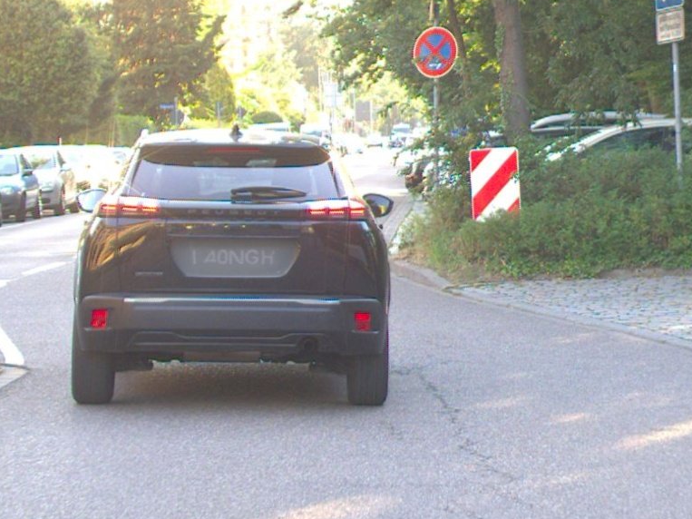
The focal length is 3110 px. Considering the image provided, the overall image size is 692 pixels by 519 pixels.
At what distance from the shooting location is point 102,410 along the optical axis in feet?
55.6

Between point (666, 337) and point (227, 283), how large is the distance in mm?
8237

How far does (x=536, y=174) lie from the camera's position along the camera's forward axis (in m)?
32.5

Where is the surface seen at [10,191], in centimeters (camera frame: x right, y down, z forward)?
(-587, -118, 5471)

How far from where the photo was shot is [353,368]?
1710 cm

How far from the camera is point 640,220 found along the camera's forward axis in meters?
31.9

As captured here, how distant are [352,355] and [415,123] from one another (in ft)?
53.3

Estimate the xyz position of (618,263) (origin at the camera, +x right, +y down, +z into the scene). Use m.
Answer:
(2.77, 0.05, 31.62)

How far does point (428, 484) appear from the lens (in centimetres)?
1365

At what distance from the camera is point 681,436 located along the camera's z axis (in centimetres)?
1594

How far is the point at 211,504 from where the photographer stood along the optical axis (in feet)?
42.4

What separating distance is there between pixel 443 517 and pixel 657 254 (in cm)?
1943

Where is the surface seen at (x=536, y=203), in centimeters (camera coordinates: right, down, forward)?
(200, -58, 3254)

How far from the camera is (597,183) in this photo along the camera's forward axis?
32826mm

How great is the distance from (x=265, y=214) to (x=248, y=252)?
219mm

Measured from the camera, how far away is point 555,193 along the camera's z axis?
33110 millimetres
